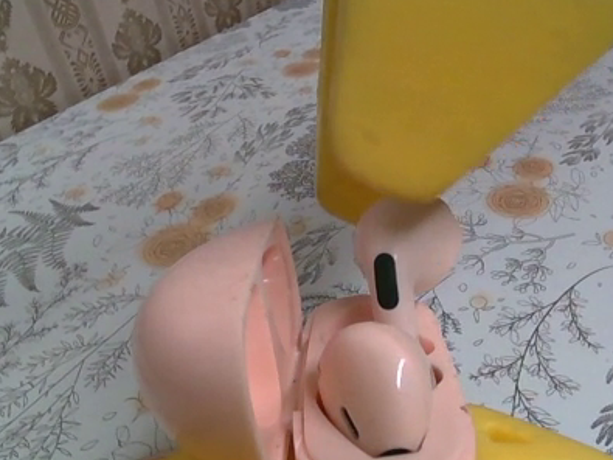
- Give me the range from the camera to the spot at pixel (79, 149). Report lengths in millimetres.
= 533
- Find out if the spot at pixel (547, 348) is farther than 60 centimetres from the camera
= Nope.
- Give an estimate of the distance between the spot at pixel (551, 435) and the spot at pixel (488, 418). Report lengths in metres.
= 0.009
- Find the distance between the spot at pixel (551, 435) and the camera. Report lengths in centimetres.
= 7.4
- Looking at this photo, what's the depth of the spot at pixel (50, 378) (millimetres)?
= 320
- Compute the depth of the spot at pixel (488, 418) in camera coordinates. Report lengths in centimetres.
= 7.9
